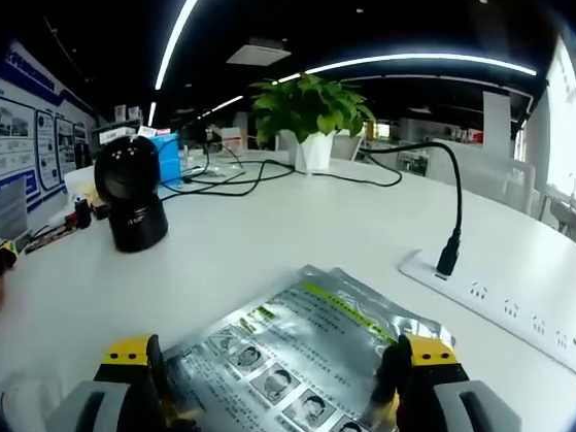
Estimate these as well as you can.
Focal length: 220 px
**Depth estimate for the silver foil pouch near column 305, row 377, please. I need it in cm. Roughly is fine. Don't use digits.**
Nine centimetres.

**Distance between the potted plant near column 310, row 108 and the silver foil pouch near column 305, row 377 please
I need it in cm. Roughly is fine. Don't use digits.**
Fifty-nine centimetres.

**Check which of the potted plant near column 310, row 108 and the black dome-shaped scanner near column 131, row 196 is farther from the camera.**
The potted plant.

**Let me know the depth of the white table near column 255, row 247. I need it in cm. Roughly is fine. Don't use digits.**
Twenty-two centimetres.

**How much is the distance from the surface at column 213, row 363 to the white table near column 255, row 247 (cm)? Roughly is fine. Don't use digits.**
Fourteen centimetres.

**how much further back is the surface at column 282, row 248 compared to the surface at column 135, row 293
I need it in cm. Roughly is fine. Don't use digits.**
Seven centimetres.

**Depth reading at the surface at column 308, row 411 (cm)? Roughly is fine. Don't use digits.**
Seven centimetres.

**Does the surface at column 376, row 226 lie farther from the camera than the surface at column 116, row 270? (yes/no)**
Yes.

